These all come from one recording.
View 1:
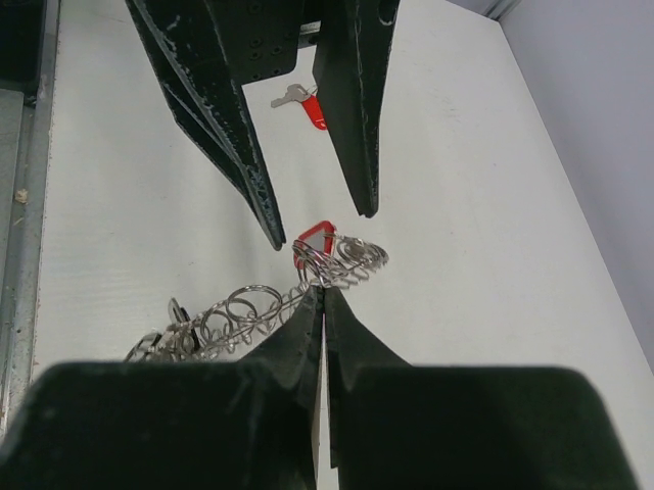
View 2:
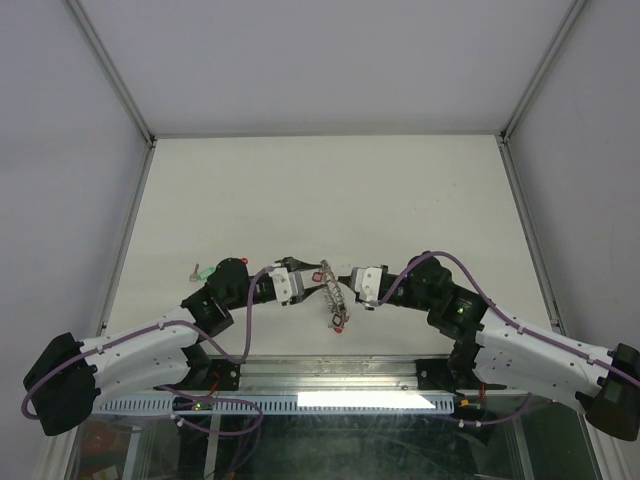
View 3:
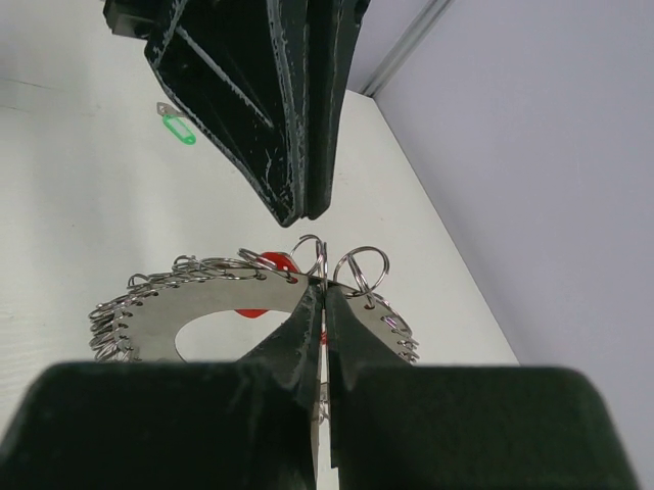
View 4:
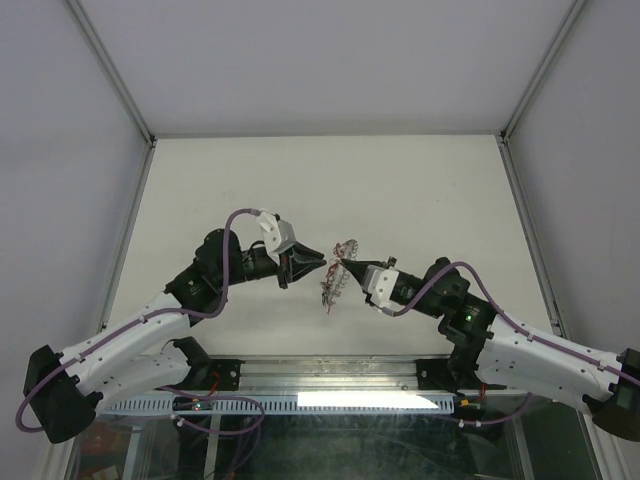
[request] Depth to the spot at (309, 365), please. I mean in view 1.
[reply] 8.1 cm
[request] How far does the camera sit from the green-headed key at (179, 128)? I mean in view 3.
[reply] 50.0 cm
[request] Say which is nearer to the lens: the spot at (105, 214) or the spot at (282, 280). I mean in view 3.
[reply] the spot at (282, 280)
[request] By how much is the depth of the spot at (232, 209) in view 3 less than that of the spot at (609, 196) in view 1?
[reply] 12.9 cm
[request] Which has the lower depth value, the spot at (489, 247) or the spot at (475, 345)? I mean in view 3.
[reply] the spot at (475, 345)
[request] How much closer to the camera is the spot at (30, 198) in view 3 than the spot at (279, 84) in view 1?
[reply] 8.7 cm
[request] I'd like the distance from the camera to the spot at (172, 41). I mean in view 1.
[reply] 11.1 cm
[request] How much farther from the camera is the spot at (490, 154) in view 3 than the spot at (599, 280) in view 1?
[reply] 15.6 cm
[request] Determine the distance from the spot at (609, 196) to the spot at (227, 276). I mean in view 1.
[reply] 59.6 cm
